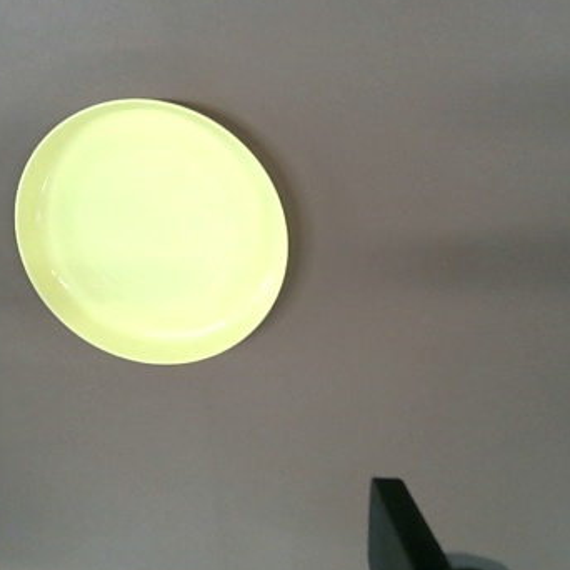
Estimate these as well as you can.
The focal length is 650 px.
Operator: Tell me the sideways distance I'd have to cover to line up with the yellow plate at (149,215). I need it in mm. Roughly is fine. Say it as you would aloud.
Robot: forty millimetres left
Operator: Forward gap along the gripper's pointing direction between gripper tips and the yellow plate in mm? Roughly is fine. Say it as you would aloud.
Robot: two hundred seventy-eight millimetres
